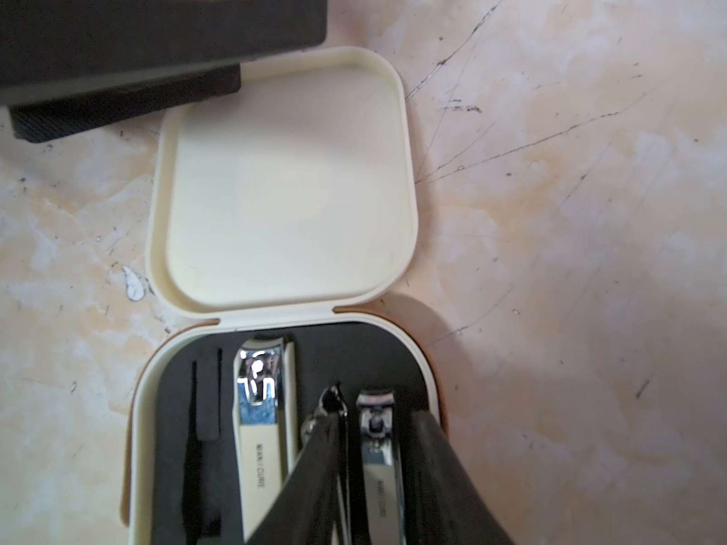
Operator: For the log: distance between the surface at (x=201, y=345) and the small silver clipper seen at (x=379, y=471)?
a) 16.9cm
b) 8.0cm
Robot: b
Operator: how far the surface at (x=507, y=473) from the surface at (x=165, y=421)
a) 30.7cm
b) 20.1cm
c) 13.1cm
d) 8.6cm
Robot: c
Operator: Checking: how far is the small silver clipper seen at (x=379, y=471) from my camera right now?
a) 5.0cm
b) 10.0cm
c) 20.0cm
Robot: b
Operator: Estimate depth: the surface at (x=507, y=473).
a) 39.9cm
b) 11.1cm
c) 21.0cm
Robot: b
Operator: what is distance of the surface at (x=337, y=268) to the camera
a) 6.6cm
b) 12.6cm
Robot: b
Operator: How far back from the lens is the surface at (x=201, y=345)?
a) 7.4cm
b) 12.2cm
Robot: b
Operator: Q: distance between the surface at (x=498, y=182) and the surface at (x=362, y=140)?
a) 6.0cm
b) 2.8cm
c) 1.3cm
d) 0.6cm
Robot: a
